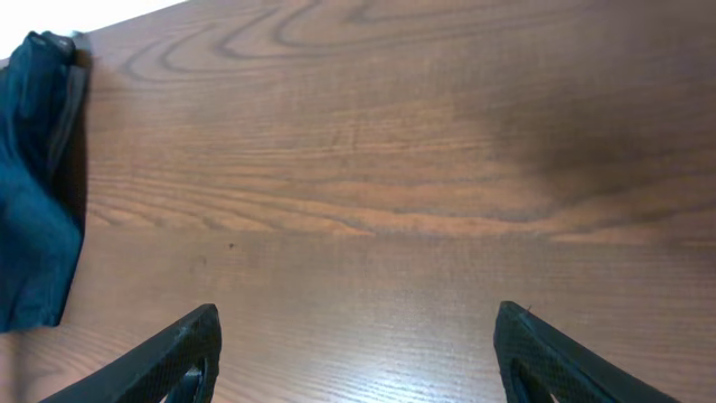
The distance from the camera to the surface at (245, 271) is 14.6 inches.
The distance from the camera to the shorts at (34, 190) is 19.9 inches.
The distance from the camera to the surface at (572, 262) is 10.2 inches.
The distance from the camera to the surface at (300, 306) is 13.2 inches.
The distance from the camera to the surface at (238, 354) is 13.7 inches.
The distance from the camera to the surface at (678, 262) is 9.2 inches.
